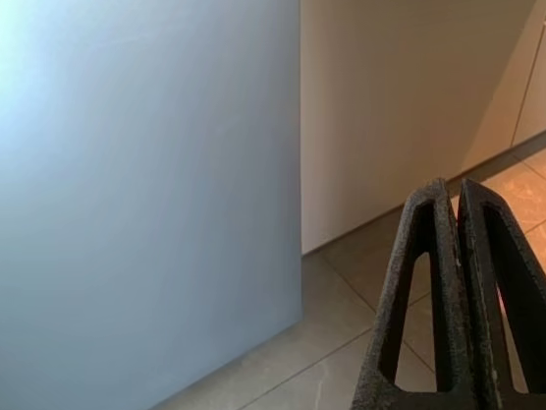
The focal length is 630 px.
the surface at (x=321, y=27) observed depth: 88 cm.
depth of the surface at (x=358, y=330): 113 cm.
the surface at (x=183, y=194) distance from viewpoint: 82 cm.
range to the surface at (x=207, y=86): 74 cm.
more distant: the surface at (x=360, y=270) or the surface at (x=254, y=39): The surface at (x=360, y=270).
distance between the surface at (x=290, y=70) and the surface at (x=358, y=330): 54 cm.
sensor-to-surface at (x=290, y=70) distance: 79 cm.
